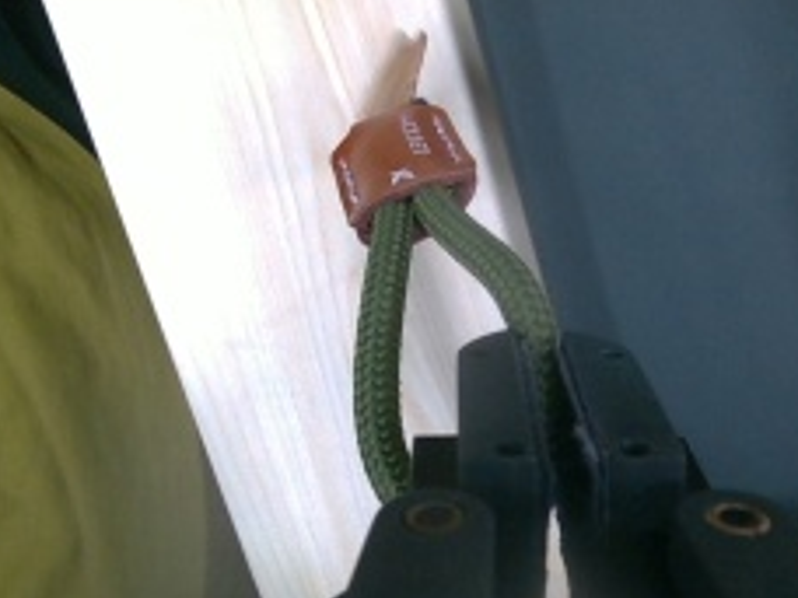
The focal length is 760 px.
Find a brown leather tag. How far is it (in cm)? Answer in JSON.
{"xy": [404, 155], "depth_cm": 13.6}
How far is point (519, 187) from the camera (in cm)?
23.8
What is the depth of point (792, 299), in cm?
24.0
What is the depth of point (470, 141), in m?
0.243
